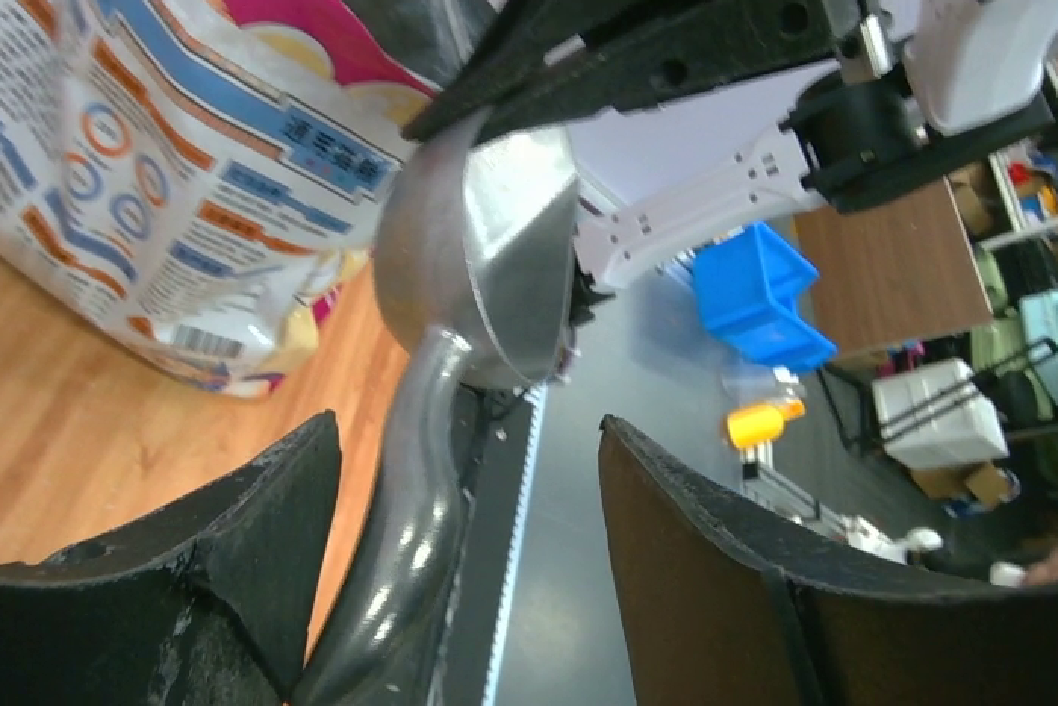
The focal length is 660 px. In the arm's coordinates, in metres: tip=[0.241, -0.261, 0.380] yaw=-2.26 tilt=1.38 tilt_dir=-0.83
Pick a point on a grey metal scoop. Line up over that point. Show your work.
Grey metal scoop: at (474, 262)
Spot straight below the gripper: (133, 570)
Offset right in the image ≈ 0.006 m
Offset up in the image ≈ 0.049 m
Image right, in the arm's axes = (cos(yaw), sin(yaw)) = (cos(-2.26), sin(-2.26)) = (-0.636, -0.772)
Image up, in the arm's axes = (-sin(yaw), cos(yaw)) = (0.772, -0.636)
Move = offset right * image right + offset up * image up = 0.006 * (-0.636, -0.772) + 0.049 * (0.772, -0.636) = (0.034, -0.036) m
New position = tip + move = (0.241, -0.261) + (0.034, -0.036) = (0.275, -0.297) m
Distance to move = sqrt(0.034^2 + (-0.036)^2) = 0.050 m
Lined up before the move (within 0.02 m)? 0.050 >= 0.02, so no
